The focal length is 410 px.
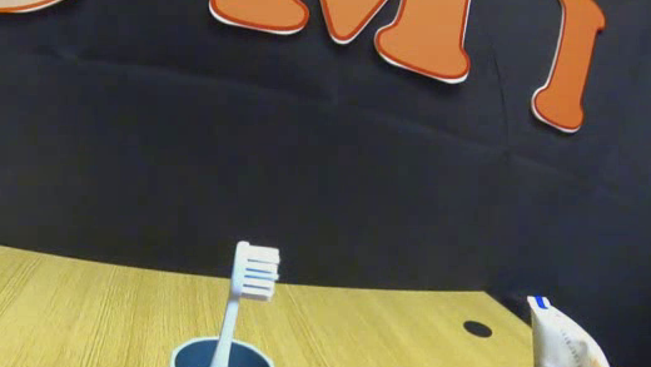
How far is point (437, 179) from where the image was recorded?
62.0 centimetres

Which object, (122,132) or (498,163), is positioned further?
(498,163)

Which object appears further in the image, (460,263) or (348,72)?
(460,263)

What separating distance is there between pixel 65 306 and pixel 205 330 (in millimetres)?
171

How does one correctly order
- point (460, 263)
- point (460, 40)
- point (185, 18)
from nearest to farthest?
point (185, 18) → point (460, 40) → point (460, 263)

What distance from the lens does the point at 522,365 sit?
49.2 centimetres

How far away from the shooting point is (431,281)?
703mm

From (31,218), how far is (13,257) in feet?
0.240

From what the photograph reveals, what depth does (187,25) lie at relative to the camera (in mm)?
416

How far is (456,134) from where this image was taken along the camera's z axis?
23.78 inches

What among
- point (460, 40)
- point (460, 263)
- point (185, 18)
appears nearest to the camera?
point (185, 18)

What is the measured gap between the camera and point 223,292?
20.38 inches

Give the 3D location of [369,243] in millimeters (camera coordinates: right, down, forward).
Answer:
(73, 105, 623)

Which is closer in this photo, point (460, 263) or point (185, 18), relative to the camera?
point (185, 18)

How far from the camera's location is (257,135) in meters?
0.496

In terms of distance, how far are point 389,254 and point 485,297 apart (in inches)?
10.49

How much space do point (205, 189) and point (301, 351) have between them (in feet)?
0.850

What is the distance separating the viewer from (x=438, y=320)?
1.948 ft

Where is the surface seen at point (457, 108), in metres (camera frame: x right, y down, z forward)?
(0.210, -0.130, 0.591)

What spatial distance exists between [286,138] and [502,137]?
36.0 centimetres

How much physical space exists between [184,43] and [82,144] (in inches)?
7.48

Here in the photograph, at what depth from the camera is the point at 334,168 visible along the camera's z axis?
55.3 cm

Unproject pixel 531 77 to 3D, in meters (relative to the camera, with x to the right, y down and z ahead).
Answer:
(0.346, -0.192, 0.571)
